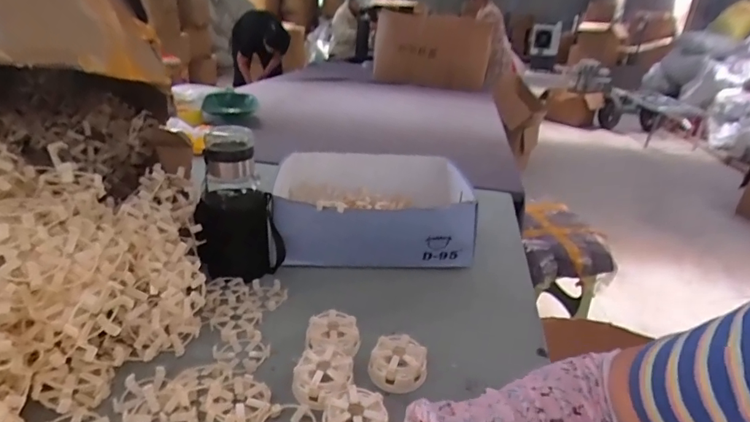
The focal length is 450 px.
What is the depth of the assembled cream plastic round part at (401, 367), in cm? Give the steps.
Edge pixels: (397, 334), (397, 394)
Physical size ≈ 7.0 cm
Apparent size = 394 - 334 = 60 px
Depth = focal length × physical size / apparent size = 450 × 7.0 / 60 = 52.5 cm
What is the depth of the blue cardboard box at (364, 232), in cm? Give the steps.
Edge pixels: (272, 207), (477, 210)
Physical size ≈ 37.0 cm
Apparent size = √((477 - 272)² + (210 - 207)²) = 205 px
Depth = focal length × physical size / apparent size = 450 × 37.0 / 205 = 81.2 cm
